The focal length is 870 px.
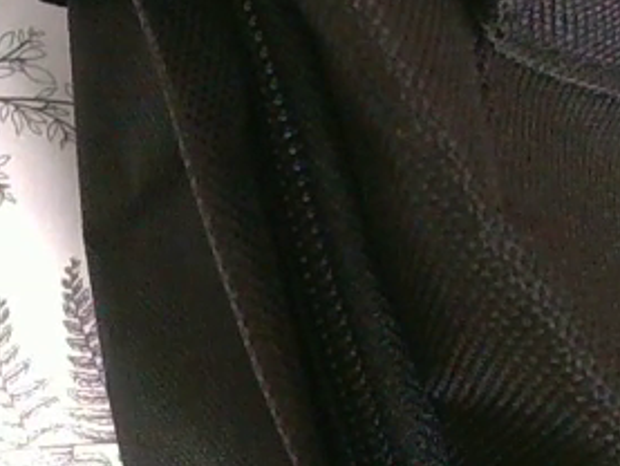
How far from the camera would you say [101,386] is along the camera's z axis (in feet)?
0.66

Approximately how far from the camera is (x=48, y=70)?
0.630 feet

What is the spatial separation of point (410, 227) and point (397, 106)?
0.040ft

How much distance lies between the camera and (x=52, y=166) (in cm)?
19.4

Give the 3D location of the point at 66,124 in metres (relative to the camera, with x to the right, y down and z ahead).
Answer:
(-0.054, -0.024, 0.195)

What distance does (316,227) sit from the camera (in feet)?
0.29

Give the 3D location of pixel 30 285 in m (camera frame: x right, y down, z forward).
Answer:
(-0.062, 0.012, 0.194)

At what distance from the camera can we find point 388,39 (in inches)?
3.46

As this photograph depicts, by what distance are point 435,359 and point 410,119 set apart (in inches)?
0.98

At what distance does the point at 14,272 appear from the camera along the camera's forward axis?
192 mm

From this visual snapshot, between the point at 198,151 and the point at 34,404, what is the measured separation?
0.13 m

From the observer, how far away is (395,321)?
0.301 feet

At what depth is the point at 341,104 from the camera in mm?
91

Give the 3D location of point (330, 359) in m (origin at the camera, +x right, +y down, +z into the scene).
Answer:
(0.002, 0.013, 0.090)

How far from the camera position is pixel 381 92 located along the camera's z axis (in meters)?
0.09
